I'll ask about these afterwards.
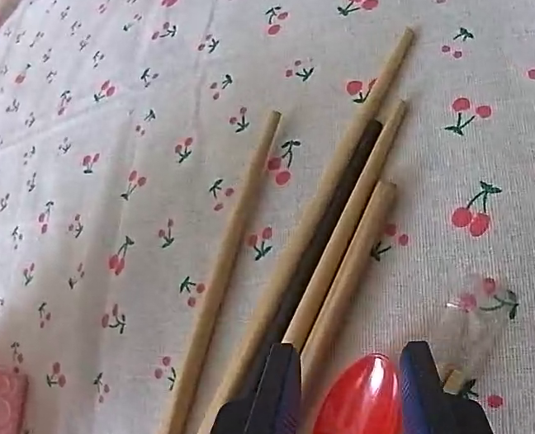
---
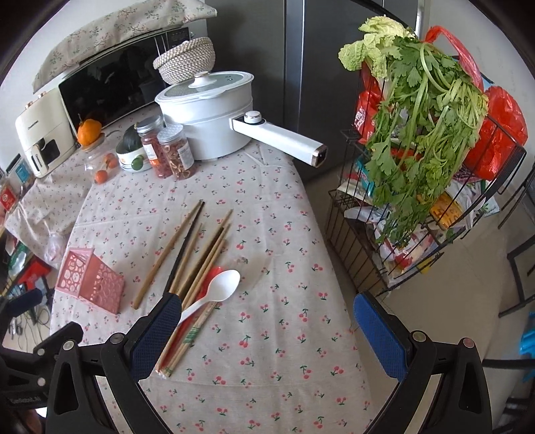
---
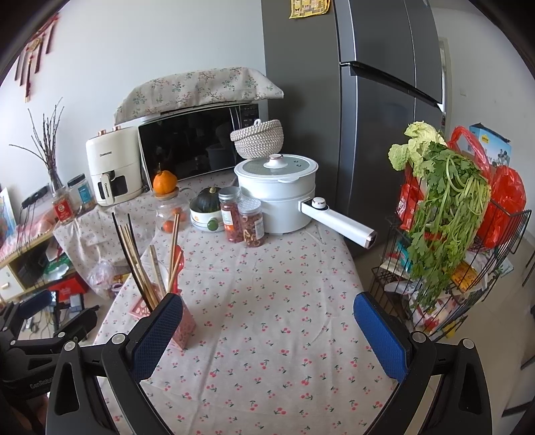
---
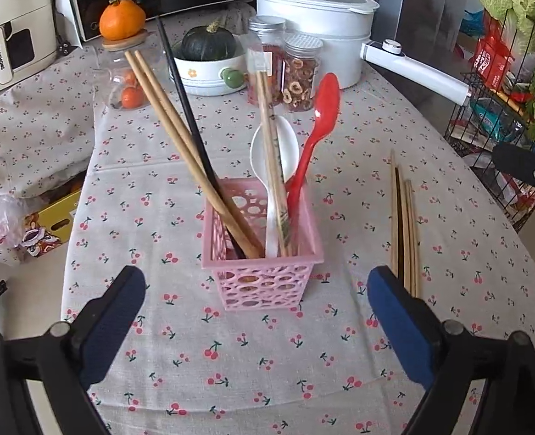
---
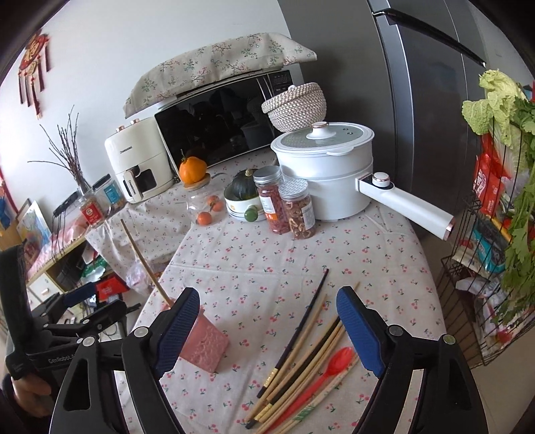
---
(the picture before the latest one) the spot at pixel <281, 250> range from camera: 0.223 m.
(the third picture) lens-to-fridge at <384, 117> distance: 0.555 m.
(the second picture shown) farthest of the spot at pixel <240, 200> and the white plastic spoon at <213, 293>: The spot at pixel <240, 200>.
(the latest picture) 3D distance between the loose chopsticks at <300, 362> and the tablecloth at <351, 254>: 0.222 m.
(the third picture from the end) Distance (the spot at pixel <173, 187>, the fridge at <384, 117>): 0.754 m.
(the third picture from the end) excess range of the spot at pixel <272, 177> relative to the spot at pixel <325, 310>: 0.096 m.
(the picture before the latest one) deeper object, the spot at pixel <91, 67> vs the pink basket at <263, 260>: The spot at pixel <91, 67>.
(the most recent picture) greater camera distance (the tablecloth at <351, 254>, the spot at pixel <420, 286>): The tablecloth at <351, 254>.
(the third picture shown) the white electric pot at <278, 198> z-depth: 0.506 m.
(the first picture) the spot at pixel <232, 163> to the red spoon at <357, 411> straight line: 0.111 m.
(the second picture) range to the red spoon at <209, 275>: 0.296 m.
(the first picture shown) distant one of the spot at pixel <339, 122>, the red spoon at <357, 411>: The spot at pixel <339, 122>.
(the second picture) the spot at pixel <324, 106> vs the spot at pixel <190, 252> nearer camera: The spot at pixel <190, 252>.
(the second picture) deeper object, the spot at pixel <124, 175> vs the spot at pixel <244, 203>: The spot at pixel <124, 175>.
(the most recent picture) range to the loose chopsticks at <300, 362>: 0.246 m.
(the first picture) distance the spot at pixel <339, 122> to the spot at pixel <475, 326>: 0.090 m.
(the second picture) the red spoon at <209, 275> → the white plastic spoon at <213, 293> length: 0.036 m.
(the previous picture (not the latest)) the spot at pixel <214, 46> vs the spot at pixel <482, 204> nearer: The spot at pixel <482, 204>.
